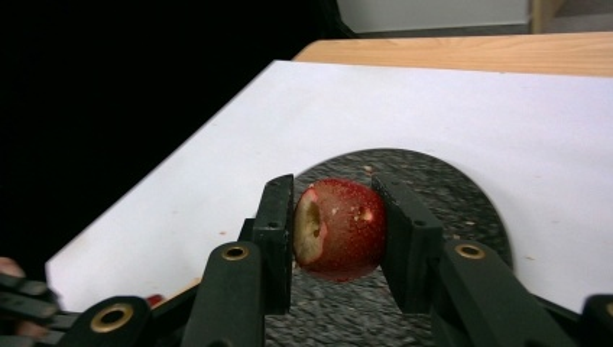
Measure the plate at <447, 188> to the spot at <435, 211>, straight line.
0.8 inches.
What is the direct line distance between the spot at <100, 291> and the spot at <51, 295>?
6.6 inches.
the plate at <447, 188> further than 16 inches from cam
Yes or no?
No.
